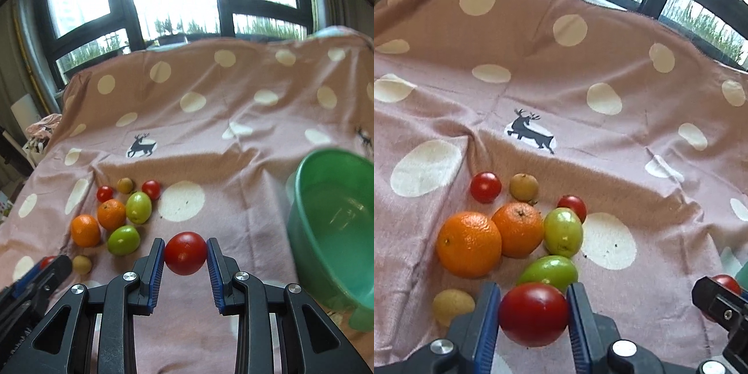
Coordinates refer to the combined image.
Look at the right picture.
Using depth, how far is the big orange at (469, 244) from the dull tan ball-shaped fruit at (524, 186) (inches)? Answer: 4.0
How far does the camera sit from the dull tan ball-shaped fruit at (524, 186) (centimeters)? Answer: 27.0
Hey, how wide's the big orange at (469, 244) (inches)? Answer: 1.7
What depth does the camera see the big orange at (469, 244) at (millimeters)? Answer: 184
